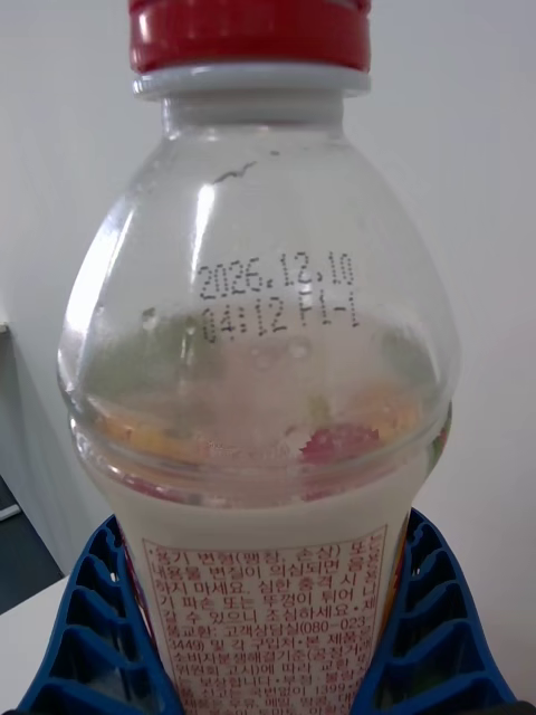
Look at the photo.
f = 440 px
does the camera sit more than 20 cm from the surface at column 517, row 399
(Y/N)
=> Y.
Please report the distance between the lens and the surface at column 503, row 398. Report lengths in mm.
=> About 246 mm.
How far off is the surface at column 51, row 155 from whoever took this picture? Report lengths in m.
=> About 0.626 m.
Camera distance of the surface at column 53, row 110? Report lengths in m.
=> About 0.583 m.
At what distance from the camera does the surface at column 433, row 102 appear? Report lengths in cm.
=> About 23.1 cm.
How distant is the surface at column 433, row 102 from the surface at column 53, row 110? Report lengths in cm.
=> About 55.1 cm.
